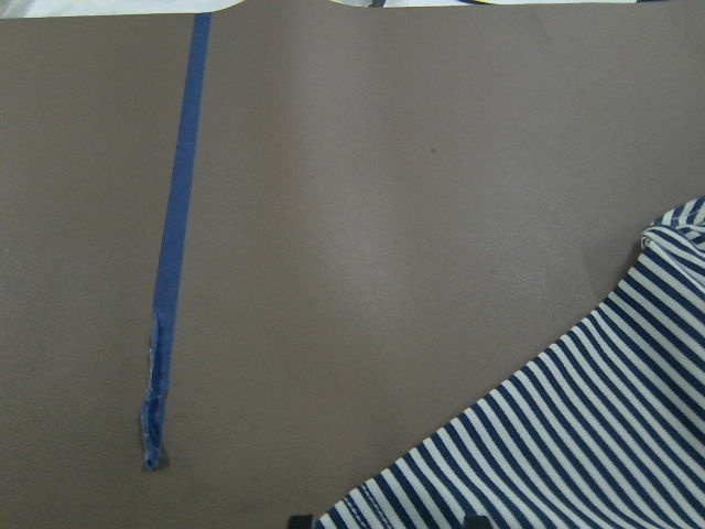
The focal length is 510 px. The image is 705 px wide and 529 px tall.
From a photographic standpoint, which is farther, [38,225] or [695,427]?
[38,225]

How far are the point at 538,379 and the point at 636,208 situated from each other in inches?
4.04

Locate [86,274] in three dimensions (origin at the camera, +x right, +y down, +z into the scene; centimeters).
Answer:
(-11.2, 0.3, 21.5)

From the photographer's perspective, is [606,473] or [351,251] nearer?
[606,473]

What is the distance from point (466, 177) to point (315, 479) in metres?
0.15

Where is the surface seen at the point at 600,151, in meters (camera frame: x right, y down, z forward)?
(0.123, -0.058, 0.254)

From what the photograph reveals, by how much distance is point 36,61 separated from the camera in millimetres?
283

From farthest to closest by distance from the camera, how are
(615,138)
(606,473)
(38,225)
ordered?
1. (615,138)
2. (38,225)
3. (606,473)

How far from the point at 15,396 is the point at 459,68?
0.855 feet

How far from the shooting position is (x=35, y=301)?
8.23 inches

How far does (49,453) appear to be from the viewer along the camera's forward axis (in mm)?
179

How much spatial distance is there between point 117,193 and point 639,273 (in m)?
0.23

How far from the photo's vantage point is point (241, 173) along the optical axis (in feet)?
0.80

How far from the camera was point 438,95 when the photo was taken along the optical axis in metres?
0.27

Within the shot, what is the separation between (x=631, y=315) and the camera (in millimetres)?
202

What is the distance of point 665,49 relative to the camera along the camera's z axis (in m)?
0.29

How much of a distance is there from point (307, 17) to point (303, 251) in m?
0.16

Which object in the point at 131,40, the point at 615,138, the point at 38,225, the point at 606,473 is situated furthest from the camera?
the point at 131,40

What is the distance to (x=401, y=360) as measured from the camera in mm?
198

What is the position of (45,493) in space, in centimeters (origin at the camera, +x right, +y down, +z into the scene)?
(-10.4, 7.6, 17.2)

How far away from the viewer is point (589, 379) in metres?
0.19

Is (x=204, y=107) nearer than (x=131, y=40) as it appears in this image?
Yes

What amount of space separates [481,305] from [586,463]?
2.67 inches
